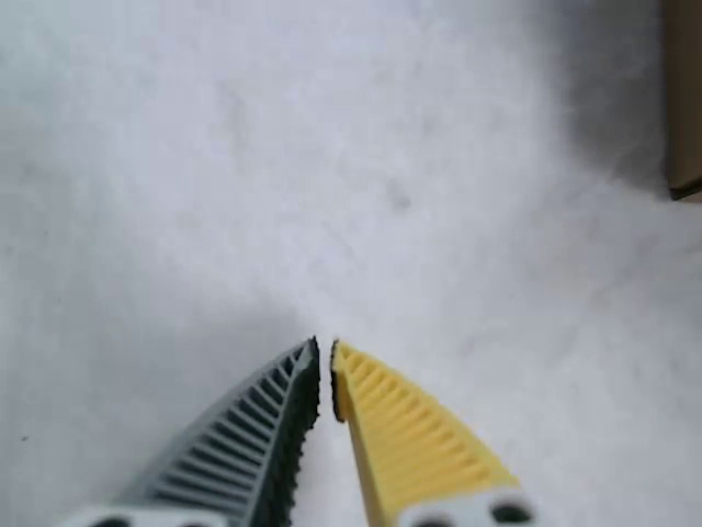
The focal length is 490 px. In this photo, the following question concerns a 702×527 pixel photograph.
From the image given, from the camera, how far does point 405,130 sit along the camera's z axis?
161 mm

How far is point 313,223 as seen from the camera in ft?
0.515

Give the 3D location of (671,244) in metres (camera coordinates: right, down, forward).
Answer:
(0.097, -0.006, 0.151)

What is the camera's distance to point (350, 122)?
162 mm

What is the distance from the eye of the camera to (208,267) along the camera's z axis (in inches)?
6.13

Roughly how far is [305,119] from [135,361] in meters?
0.093

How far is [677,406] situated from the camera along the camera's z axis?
0.144 meters

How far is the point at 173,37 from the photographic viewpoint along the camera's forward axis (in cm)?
16.9

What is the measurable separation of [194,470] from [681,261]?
147 millimetres

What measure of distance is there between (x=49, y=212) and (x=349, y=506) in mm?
131

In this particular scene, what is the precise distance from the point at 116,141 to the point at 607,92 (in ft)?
0.526

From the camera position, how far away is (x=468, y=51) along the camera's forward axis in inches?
6.43

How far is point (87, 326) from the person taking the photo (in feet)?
0.505

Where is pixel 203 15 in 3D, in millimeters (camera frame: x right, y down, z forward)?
(-51, -85, 169)

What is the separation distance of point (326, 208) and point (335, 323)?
0.037 meters

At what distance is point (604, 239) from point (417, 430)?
3.73 inches

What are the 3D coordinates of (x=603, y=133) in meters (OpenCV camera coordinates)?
(0.079, -0.042, 0.158)

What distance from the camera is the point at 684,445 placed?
0.142 metres
